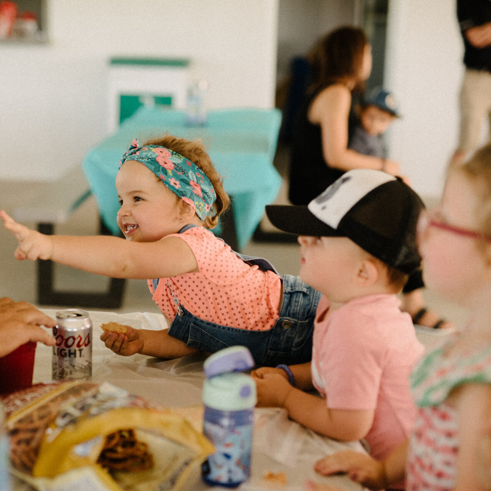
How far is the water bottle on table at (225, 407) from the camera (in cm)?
101.0
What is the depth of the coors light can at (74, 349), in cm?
136.0
